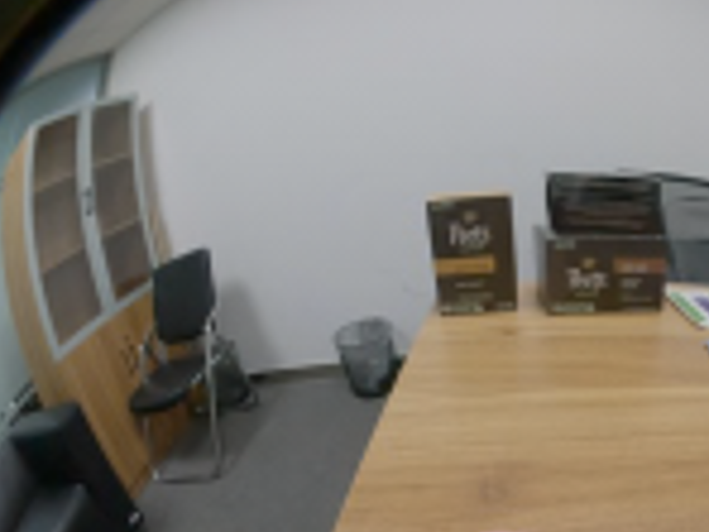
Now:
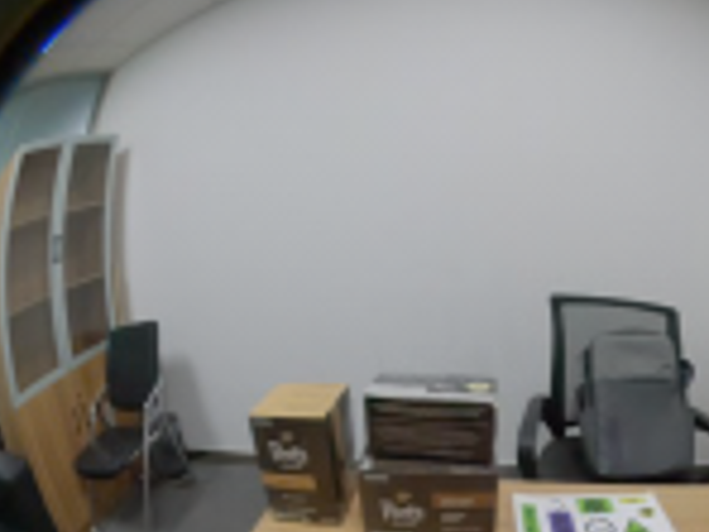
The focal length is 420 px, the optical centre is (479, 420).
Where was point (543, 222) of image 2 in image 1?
[594, 114]
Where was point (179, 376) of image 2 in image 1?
[233, 302]
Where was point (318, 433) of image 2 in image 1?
[500, 212]
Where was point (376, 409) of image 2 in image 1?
[558, 184]
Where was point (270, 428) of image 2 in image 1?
[451, 210]
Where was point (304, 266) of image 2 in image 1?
[361, 170]
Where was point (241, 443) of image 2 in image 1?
[305, 356]
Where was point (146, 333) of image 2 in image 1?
[197, 261]
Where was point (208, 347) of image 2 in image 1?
[263, 265]
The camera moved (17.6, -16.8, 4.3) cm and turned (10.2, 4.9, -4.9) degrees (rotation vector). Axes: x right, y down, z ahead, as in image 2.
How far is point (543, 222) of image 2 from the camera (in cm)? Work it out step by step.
Match in image 1: (594, 114)
Lens distortion: too large to triangulate
Depth ≈ 142.9 cm
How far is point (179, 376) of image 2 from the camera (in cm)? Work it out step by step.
Match in image 1: (233, 302)
Lens distortion: too large to triangulate
Depth ≈ 171.9 cm
